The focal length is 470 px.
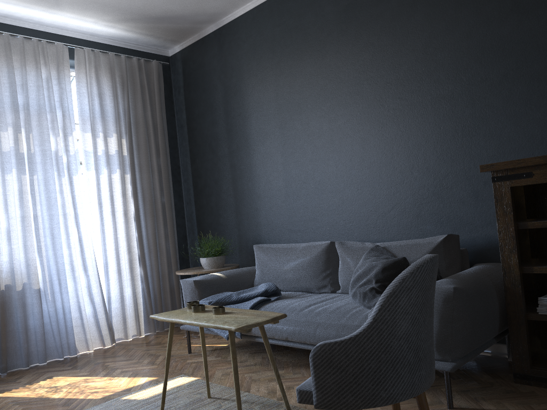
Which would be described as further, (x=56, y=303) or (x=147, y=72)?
(x=147, y=72)

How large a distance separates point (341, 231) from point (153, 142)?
2.23 m

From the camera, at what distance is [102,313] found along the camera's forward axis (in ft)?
14.1

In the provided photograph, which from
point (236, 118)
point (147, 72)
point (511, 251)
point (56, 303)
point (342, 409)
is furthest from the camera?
point (147, 72)

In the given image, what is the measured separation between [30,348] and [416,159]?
11.2 feet

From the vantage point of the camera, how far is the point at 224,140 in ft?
15.6

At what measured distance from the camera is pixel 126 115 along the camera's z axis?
4666mm

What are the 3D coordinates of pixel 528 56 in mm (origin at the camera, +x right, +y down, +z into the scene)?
(1479, -906, 2753)

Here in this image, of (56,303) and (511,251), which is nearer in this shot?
(511,251)

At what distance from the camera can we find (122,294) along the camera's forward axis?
14.7 ft

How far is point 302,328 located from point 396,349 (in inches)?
53.3

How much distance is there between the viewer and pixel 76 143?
170 inches

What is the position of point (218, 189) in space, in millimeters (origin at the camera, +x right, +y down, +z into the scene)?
(-561, -234, 4853)

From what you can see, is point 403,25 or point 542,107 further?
point 403,25

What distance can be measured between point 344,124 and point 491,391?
212 cm

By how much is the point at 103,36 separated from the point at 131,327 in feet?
9.51

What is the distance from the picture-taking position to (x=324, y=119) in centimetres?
384

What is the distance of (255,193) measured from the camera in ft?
14.7

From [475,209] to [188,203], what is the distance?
3.14 m

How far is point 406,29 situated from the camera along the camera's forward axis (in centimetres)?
328

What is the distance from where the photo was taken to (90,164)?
14.4 ft

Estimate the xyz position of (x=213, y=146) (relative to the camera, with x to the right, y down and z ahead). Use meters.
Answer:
(-0.61, -0.68, 4.87)

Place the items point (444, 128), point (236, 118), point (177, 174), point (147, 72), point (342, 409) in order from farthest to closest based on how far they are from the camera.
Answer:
point (177, 174)
point (147, 72)
point (236, 118)
point (444, 128)
point (342, 409)
